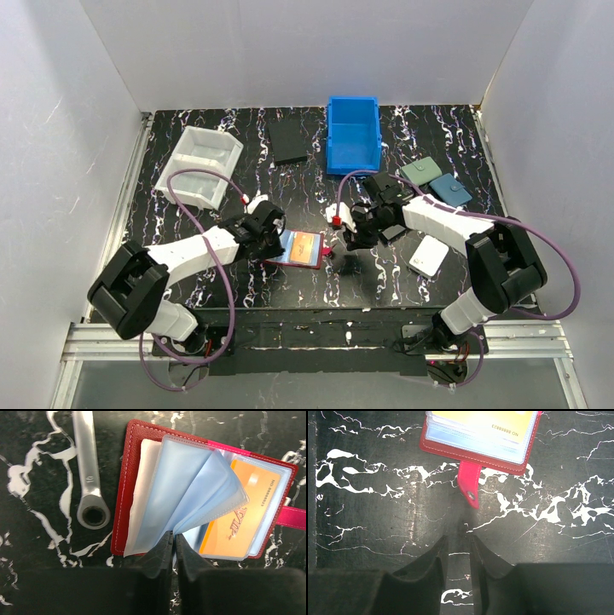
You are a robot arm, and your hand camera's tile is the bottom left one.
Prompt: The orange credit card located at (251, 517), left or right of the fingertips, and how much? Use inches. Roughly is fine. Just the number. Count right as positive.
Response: +3

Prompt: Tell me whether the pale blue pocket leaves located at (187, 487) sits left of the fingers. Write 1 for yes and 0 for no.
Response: 0

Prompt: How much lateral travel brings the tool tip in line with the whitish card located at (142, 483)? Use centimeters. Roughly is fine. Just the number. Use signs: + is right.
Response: -2

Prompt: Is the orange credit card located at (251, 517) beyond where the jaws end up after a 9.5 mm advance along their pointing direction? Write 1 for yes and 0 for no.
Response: 1

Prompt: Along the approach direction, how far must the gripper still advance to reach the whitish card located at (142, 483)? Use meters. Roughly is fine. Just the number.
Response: 0.02

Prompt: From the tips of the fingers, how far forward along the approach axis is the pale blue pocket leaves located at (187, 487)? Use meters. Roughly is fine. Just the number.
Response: 0.02

